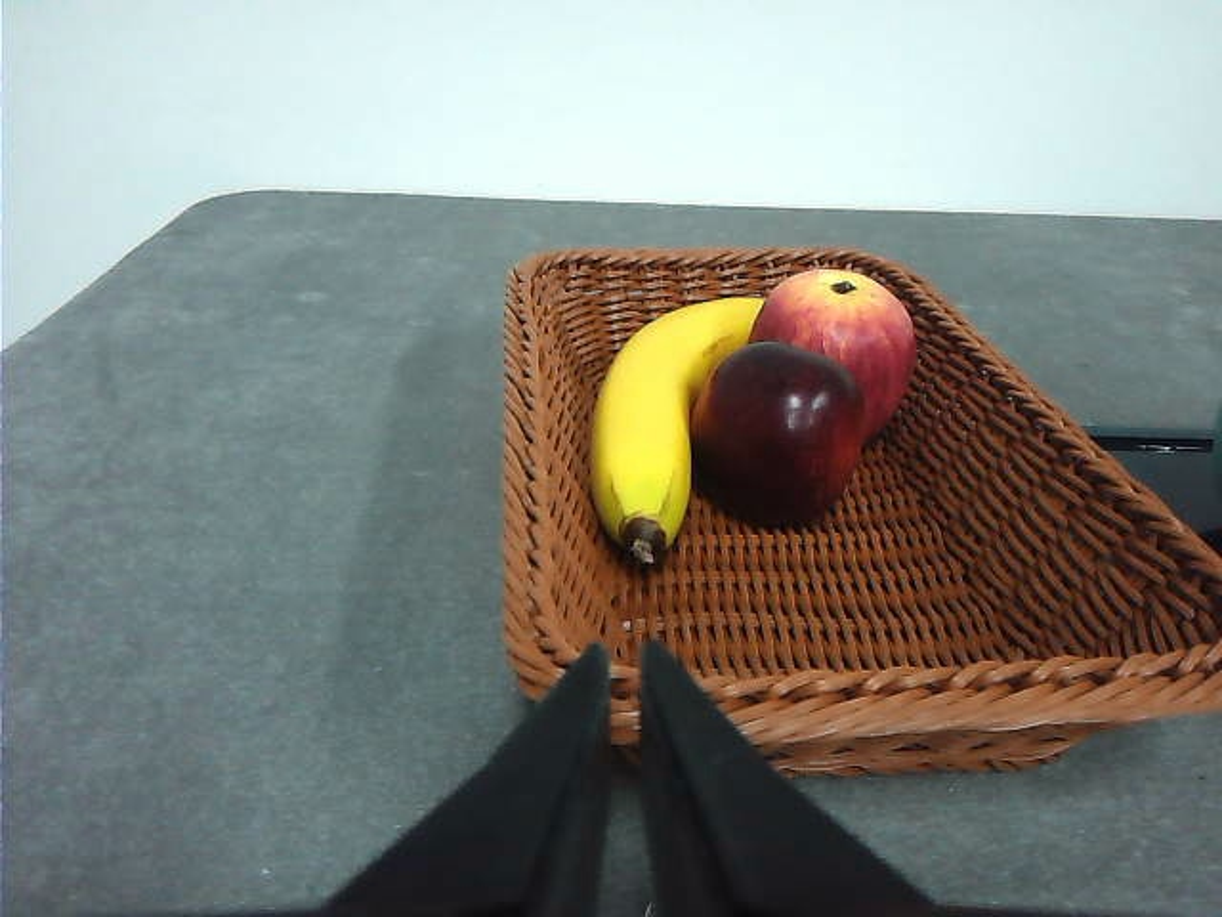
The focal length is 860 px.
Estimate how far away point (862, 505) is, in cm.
35.3
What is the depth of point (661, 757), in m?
0.095
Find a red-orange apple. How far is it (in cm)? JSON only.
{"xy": [841, 335], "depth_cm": 34.5}
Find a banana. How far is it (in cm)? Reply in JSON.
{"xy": [650, 423], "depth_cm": 32.1}
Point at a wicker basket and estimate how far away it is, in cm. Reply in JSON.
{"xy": [841, 690], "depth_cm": 19.9}
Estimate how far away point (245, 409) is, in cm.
41.7
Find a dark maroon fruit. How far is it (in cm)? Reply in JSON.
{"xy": [774, 430], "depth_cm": 30.7}
